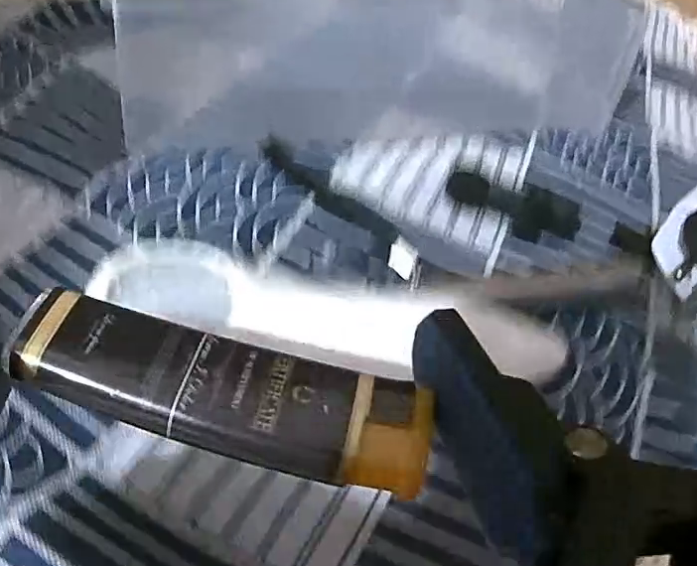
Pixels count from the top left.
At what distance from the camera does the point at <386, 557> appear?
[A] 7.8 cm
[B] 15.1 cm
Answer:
B
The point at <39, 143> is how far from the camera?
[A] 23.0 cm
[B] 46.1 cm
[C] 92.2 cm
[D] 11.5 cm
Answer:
A
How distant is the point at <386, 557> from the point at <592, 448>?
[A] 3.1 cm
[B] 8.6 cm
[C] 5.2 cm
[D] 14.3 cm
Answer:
B
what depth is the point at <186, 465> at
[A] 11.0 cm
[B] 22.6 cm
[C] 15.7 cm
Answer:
C
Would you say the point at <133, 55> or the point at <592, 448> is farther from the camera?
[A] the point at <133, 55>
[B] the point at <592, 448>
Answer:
A
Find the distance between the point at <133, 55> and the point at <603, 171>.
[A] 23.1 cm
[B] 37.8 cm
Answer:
A
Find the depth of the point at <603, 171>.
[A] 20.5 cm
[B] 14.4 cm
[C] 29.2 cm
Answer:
C
